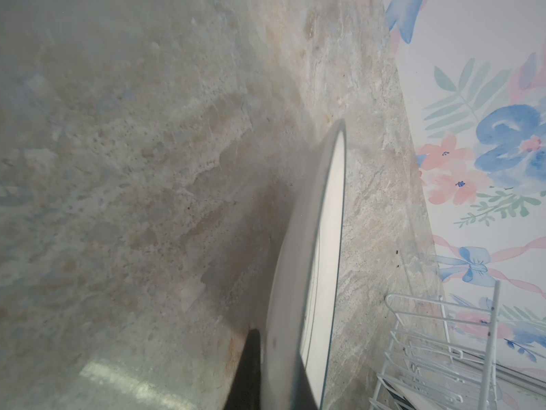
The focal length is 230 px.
The distance from the surface at <468, 261> to the surface at <46, 229> is 70.4 cm.
Seen from the camera, the surface at <11, 53> lies at a depth of 8.1 cm.
Between the surface at <501, 377> and the surface at <129, 110>, the greater distance from the camera belongs to the surface at <501, 377>.
